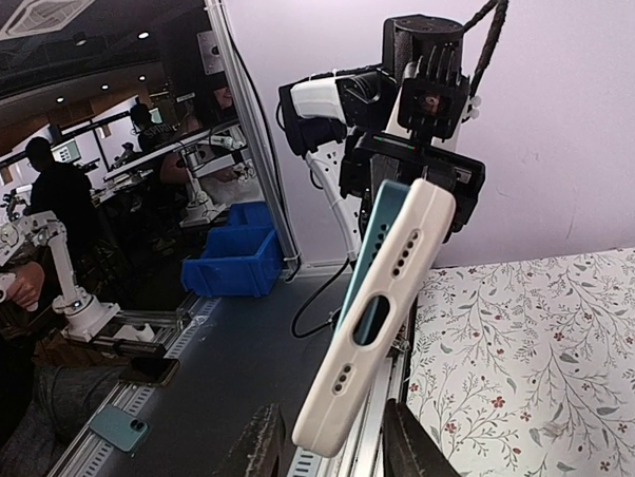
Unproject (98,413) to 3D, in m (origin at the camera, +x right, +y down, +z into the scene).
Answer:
(-0.435, 0.346, 0.565)

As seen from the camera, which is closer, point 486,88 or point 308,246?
point 486,88

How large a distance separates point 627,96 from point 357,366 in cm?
81.3

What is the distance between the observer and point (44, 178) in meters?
2.045

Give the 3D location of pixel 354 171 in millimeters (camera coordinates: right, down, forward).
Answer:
(27, -48, 254)

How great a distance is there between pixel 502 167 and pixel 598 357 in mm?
417

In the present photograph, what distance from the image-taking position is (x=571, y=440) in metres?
0.320

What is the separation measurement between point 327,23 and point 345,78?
15.46 inches

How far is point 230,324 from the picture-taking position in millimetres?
755

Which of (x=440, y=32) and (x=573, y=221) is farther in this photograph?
(x=573, y=221)

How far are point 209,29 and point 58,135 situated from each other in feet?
9.352

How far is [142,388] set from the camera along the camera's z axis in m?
0.623

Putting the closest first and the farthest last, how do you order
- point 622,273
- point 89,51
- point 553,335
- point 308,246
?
point 553,335, point 622,273, point 308,246, point 89,51

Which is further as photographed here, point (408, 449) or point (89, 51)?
point (89, 51)

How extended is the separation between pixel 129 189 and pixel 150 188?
23.2 centimetres

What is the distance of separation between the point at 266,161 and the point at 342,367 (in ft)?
2.451

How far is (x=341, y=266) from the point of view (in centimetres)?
85.1

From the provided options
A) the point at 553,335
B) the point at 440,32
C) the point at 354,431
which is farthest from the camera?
the point at 553,335

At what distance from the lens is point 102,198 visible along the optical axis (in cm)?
310.9

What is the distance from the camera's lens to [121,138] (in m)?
3.405

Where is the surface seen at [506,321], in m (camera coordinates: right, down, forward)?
(0.321, 0.142, 0.543)

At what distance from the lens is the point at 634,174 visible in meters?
0.562

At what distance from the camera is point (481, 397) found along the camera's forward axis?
0.434 metres
